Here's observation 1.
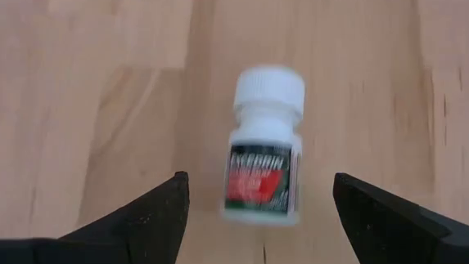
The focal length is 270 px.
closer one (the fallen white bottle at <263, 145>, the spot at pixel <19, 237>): fallen white bottle at <263, 145>
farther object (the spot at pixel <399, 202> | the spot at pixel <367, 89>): spot at pixel <367, 89>
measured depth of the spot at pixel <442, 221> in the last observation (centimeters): 6.3
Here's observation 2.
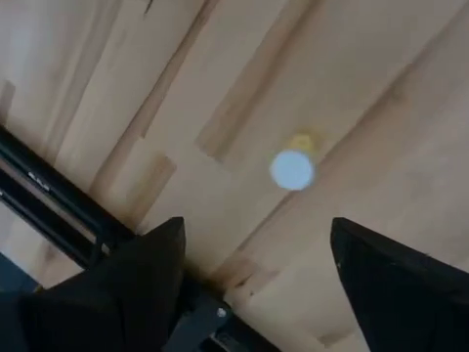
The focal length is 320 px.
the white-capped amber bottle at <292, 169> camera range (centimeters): 20.2
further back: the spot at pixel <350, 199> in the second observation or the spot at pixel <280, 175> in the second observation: spot at pixel <350, 199> in the second observation
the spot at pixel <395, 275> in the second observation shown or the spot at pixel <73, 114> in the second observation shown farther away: spot at pixel <73, 114> in the second observation shown
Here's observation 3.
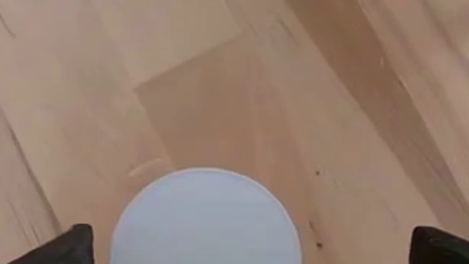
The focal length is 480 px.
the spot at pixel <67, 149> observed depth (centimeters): 17.6
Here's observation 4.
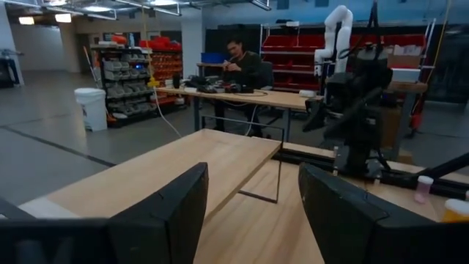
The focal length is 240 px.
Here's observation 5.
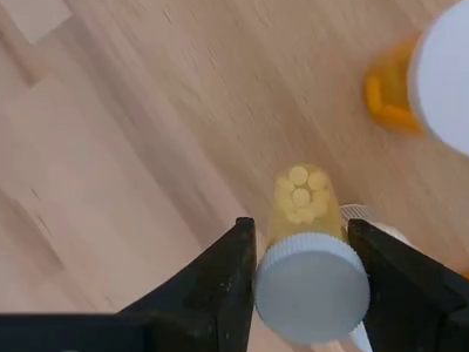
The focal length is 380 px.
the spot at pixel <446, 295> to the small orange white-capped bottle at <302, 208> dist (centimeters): 5.1
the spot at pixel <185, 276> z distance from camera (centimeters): 7.2
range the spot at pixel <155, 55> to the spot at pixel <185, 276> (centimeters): 11.7
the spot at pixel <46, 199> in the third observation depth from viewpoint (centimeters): 17.2
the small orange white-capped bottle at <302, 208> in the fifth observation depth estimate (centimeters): 10.8
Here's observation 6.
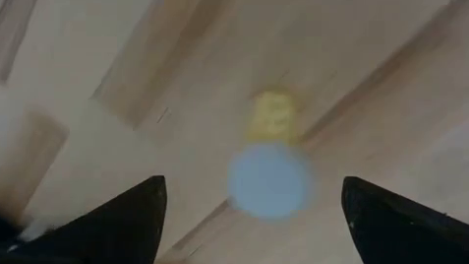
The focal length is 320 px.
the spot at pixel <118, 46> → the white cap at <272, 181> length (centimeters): 10.1
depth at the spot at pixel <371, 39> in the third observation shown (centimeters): 19.5
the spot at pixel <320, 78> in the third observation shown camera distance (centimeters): 19.1
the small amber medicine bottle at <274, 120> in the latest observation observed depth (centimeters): 15.7
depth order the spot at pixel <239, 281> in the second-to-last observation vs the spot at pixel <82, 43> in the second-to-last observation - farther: spot at pixel <82, 43> in the second-to-last observation
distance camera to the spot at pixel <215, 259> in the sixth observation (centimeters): 21.2
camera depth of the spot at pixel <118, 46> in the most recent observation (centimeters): 15.0
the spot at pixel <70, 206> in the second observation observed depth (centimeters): 33.7
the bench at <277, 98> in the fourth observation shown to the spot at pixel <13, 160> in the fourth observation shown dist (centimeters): 295.8
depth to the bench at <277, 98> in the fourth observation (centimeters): 244.2
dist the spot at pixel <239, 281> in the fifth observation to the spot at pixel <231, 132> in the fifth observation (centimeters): 9.8
